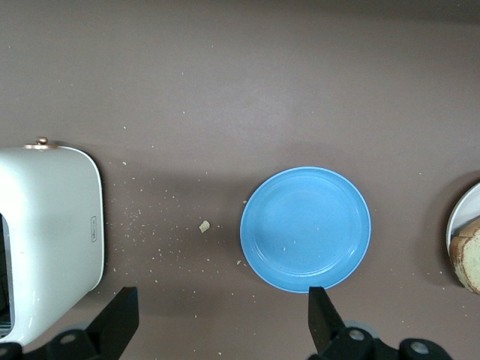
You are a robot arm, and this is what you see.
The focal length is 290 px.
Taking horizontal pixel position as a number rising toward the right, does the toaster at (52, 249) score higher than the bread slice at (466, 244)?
No
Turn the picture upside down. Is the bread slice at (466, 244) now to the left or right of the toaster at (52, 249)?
Left
